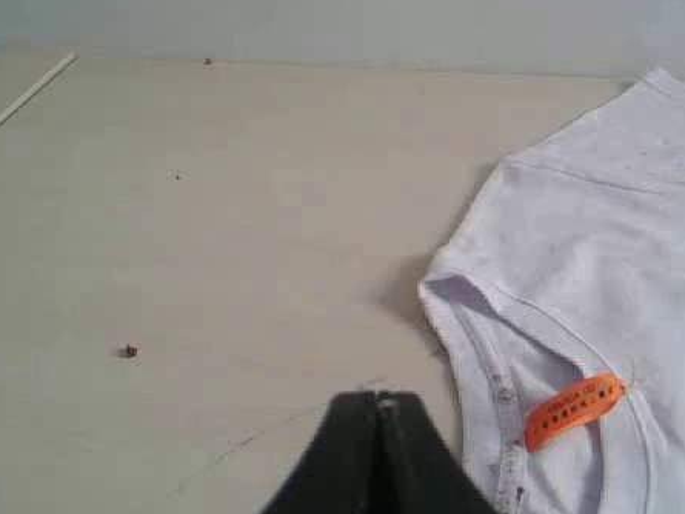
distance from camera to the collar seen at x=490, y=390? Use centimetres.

35.6 cm from the camera.

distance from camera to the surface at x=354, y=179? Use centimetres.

52.3 cm from the camera.

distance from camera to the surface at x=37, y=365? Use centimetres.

38.5 cm from the camera.

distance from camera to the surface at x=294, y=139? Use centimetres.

57.5 cm from the camera.

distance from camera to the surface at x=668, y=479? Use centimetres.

31.1 cm from the camera.

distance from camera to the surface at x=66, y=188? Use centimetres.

52.3 cm from the camera.

